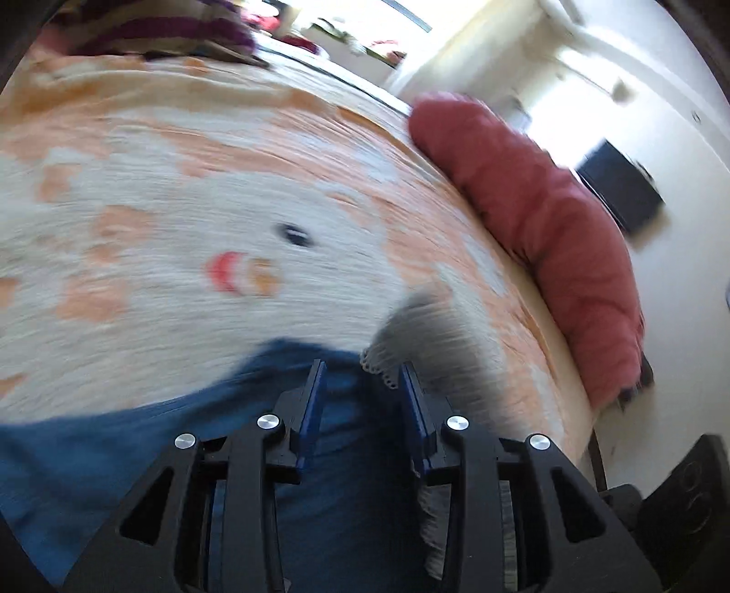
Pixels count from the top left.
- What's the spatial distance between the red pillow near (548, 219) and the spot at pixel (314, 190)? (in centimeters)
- around 55.2 centimeters
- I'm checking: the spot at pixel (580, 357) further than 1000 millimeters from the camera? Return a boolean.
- false
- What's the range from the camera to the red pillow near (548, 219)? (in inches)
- around 21.2 inches
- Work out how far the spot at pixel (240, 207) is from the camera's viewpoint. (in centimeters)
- around 22.1 centimeters
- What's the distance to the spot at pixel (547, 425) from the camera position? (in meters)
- around 0.290 meters
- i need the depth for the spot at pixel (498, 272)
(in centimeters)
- around 50.6 centimeters
